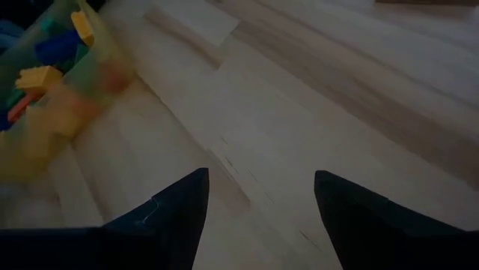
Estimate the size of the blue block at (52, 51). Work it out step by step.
Physical size ~ 6.2 cm
Edges: (37, 58), (81, 40)
Size in the image = sqrt((81 - 37)**2 + (58 - 40)**2) = 48 px
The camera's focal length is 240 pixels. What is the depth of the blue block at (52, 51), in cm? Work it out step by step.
Depth = focal length * physical size / size in the image = 240 * 6.2 / 48 = 31.0 cm
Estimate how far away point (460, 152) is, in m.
0.162
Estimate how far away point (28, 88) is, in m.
0.338
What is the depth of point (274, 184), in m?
0.205
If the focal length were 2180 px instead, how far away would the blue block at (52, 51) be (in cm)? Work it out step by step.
Depth = focal length * physical size / size in the image = 2180 * 6.2 / 48 = 281.6 cm
